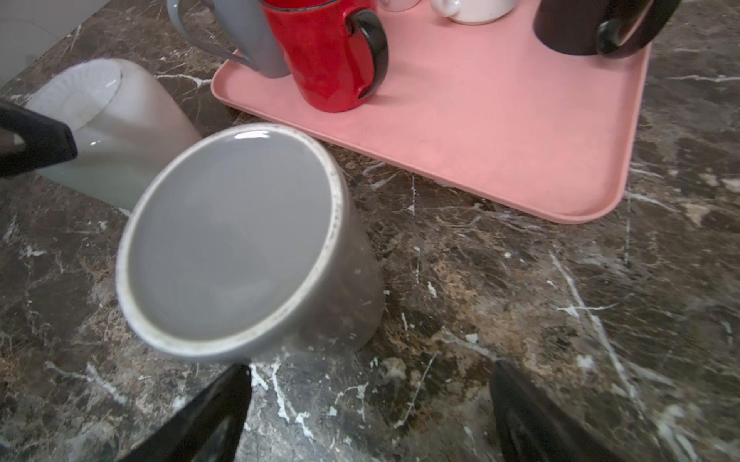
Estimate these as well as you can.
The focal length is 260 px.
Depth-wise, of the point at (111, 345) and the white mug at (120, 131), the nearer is the white mug at (120, 131).
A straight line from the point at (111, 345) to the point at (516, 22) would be 0.445 m long.
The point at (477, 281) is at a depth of 0.173 m.
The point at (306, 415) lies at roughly 0.157 m from the camera.
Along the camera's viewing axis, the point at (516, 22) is 0.262 m out.
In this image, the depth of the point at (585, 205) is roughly 0.179 m.
